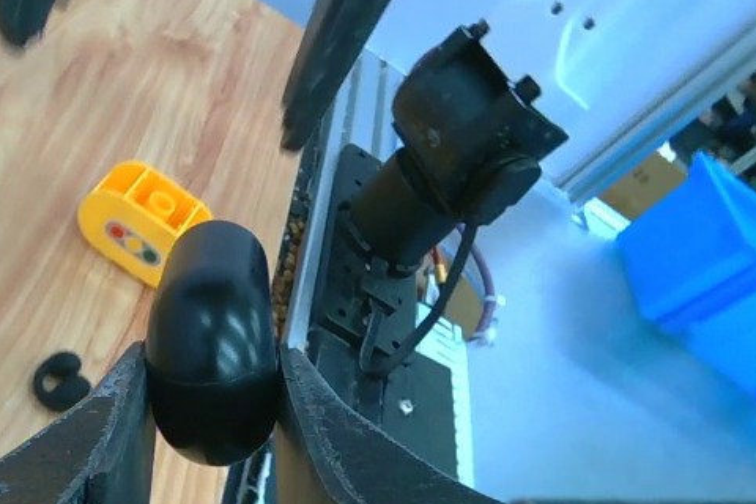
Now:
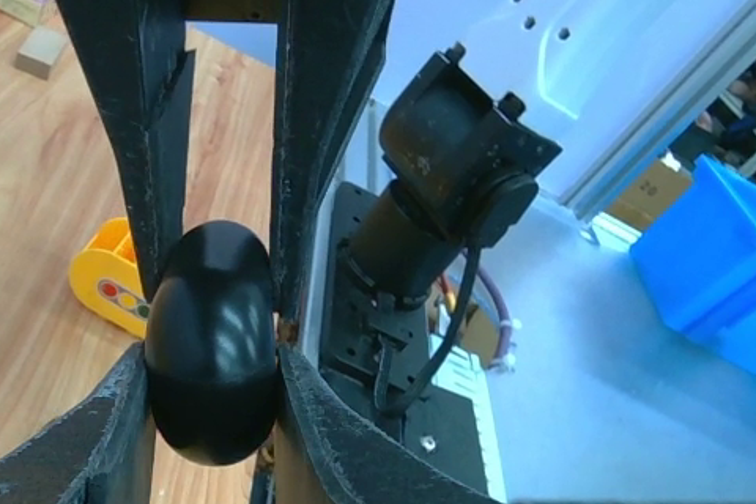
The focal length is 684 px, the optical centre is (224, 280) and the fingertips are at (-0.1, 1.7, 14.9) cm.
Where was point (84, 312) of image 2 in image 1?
[89, 251]
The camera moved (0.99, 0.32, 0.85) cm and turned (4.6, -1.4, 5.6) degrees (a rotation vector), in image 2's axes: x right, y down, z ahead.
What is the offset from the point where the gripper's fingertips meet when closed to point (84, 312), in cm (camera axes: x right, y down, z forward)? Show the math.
Match in image 1: (89, 251)
Lens distortion: small
With the camera's turn undone = (89, 251) rotated by (-4.6, 1.4, -5.6) degrees = (107, 318)
Disparity in x = 107 − 84 = 23 px
Pixels from centre = 107 − 224 = -117 px
Depth = (focal length × move right − pixels from centre × move ahead) / disparity = (684 × 0.99 − (-117) × 0.85) / 23 = (677.16 − (-99.45)) / 23 = 776.61 / 23 = 33.8 cm
Right of the camera = (x − centre x) × depth / focal length = (84 − 224) × 33.8 / 684 = -6.9 cm
Down from the camera = (y − centre y) × depth / focal length = (312 − 280) × 33.8 / 684 = 1.6 cm
Offset = (right, down, depth) − fingertips = (-6.9, 1.6, 33.8) − (-0.1, 1.7, 14.9) = (-6.8, -0.1, 18.9) cm
Between the fingers? no
